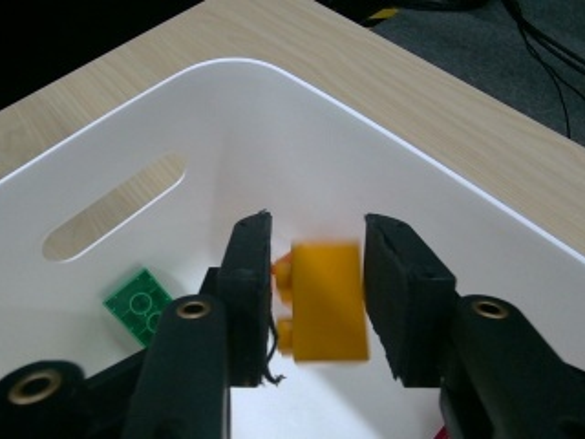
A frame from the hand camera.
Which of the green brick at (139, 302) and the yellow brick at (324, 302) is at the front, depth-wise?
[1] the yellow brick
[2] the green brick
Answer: 1
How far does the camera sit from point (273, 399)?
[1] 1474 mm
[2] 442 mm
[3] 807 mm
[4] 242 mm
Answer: 4
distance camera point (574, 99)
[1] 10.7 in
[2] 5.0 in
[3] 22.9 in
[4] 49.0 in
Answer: 4
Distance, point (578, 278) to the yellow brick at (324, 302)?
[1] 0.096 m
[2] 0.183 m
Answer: 1
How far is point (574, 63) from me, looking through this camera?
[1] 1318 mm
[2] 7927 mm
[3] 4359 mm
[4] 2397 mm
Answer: 1
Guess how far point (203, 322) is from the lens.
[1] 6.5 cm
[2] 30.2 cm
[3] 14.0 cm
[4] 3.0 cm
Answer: 1
